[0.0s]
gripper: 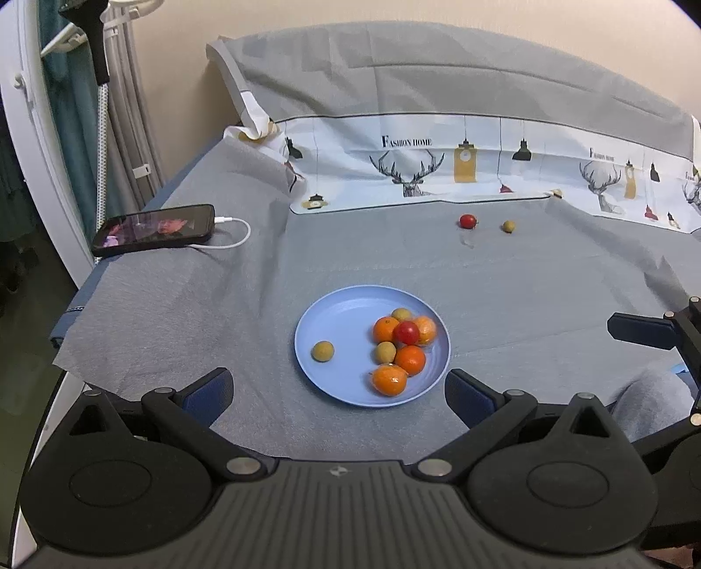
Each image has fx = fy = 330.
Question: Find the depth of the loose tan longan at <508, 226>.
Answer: Approximately 61.2 centimeters

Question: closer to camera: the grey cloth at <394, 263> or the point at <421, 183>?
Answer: The grey cloth at <394, 263>

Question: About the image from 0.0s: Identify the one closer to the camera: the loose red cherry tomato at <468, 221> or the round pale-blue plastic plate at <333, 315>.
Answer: The round pale-blue plastic plate

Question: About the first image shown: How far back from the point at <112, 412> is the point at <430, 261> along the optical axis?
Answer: Approximately 49.0 centimeters

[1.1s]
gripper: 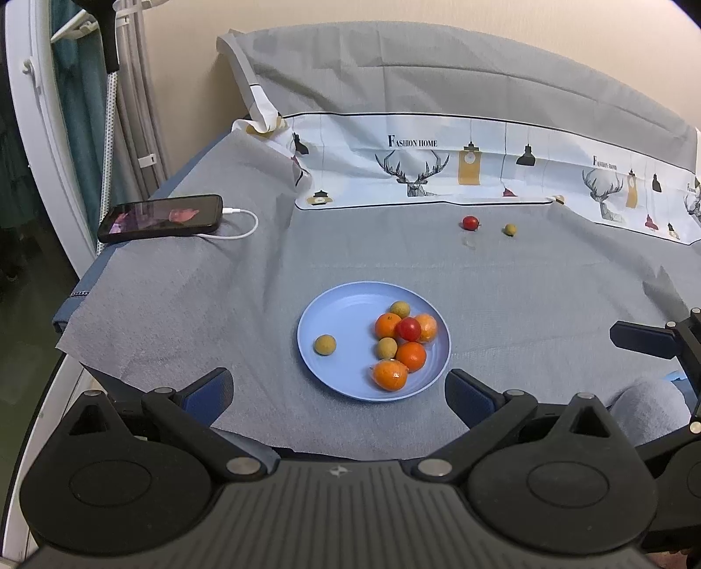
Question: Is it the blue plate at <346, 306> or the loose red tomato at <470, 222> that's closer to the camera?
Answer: The blue plate

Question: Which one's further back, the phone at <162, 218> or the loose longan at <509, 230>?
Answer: The loose longan

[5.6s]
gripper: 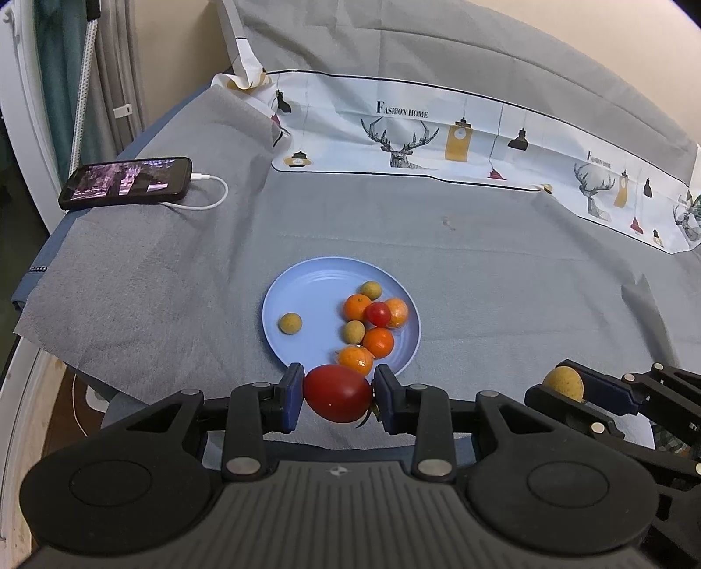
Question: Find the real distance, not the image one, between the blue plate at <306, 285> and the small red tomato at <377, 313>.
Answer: Approximately 11.1 centimeters

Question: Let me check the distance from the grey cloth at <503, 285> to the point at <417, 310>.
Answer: Approximately 20.2 centimeters

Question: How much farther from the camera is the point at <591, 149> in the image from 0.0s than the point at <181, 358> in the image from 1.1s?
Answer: 39.7 centimeters

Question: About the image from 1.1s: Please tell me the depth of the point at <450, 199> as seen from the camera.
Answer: Approximately 72.0 centimeters

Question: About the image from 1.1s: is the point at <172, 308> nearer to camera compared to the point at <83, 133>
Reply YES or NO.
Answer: YES

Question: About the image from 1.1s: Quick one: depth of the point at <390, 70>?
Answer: Approximately 63.0 centimeters

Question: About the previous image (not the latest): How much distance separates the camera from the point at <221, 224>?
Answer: Approximately 37.6 centimeters

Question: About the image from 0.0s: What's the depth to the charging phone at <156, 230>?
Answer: Approximately 33.9 centimeters

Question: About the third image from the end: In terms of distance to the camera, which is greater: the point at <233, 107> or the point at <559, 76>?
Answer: The point at <233, 107>

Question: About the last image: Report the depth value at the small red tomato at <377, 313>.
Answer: Approximately 38.3 centimeters

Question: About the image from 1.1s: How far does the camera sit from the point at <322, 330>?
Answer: Approximately 43.1 centimeters

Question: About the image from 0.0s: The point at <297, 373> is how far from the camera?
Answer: Approximately 38.2 centimeters

